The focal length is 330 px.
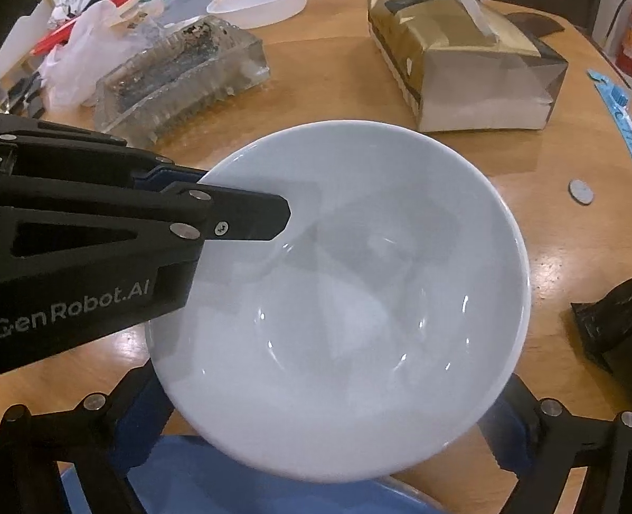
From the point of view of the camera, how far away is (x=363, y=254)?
13.9cm

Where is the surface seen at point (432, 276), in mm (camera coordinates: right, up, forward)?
(46, -8, 122)

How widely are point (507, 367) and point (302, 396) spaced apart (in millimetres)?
68

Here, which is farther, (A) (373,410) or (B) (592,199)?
(B) (592,199)

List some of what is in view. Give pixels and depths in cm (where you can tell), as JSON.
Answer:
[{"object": "crumpled clear plastic bag", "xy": [74, 50]}, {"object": "blue plate", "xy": [270, 510], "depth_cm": 9.7}]

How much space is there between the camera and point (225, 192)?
9.9cm

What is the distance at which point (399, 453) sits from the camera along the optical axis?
0.220ft

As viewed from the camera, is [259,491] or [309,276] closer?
[259,491]

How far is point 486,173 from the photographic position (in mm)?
169

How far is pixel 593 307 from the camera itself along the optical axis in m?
0.12

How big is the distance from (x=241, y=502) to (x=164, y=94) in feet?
0.83

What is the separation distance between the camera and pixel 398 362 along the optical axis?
0.12 metres

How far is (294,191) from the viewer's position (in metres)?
0.13

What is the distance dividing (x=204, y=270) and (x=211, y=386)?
0.04 metres

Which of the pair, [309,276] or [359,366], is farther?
[309,276]

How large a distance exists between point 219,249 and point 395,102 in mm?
167

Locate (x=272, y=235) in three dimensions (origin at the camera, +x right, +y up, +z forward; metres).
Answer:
(-0.017, 0.009, 0.129)

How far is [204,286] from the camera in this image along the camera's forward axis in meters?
0.12
